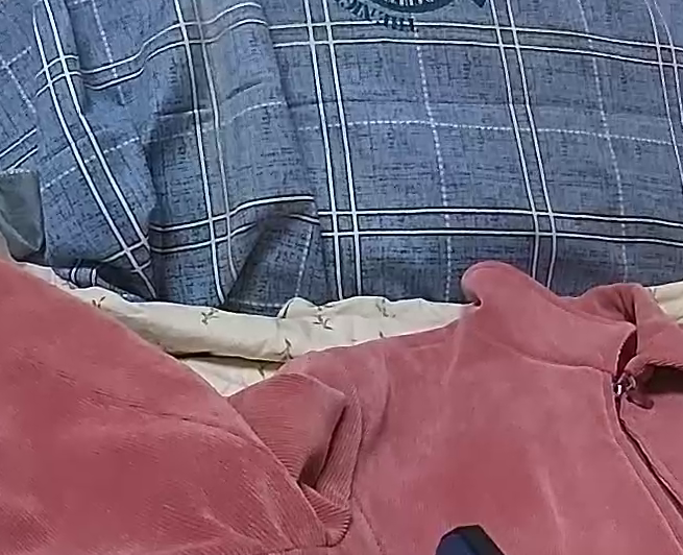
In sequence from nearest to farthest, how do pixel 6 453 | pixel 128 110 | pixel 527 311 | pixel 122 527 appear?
pixel 122 527 < pixel 6 453 < pixel 527 311 < pixel 128 110

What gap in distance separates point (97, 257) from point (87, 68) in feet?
0.56

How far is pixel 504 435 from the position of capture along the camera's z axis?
0.922ft

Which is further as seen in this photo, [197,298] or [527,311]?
[197,298]

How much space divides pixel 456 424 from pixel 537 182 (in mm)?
265

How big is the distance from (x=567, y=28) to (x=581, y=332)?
0.892 ft

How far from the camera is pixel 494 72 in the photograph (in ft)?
1.63

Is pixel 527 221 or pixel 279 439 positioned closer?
pixel 279 439

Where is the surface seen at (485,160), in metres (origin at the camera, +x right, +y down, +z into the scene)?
(0.116, -0.092, 0.492)

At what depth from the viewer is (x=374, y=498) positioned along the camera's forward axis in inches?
9.79

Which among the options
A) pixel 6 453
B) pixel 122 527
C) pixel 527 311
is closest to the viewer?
pixel 122 527

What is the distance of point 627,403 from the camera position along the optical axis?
313mm

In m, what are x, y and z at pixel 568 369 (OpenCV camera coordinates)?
(0.128, 0.046, 0.337)

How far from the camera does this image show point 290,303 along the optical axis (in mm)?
490

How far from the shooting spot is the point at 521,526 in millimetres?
234

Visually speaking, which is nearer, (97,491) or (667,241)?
(97,491)

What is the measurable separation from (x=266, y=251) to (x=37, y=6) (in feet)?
0.92

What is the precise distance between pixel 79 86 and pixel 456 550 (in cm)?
44.5

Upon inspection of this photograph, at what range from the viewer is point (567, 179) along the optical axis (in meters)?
0.49

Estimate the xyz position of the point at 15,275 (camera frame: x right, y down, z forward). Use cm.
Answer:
(-18.3, -0.3, 32.8)

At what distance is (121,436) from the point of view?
251mm

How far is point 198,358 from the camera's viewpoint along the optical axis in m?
0.42

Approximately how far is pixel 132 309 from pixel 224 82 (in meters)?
0.19
